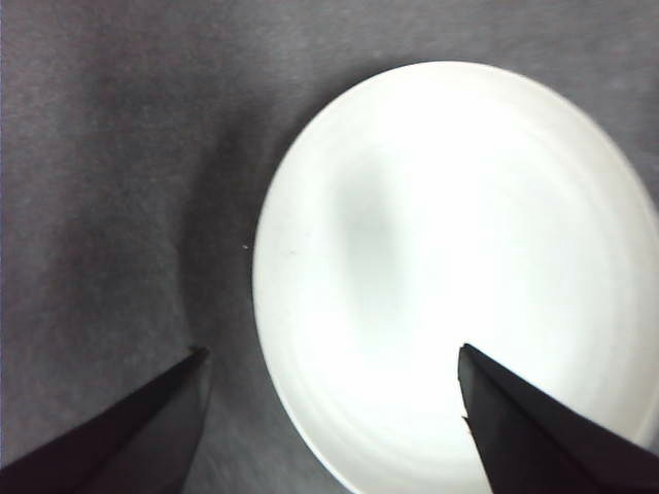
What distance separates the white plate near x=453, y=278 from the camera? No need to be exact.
about 23 centimeters
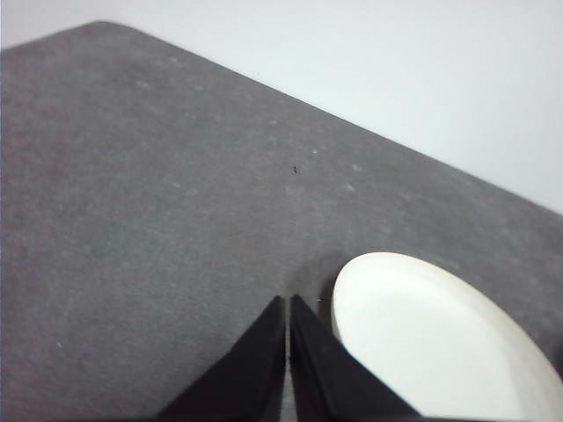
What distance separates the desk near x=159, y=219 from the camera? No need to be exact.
about 31 centimeters
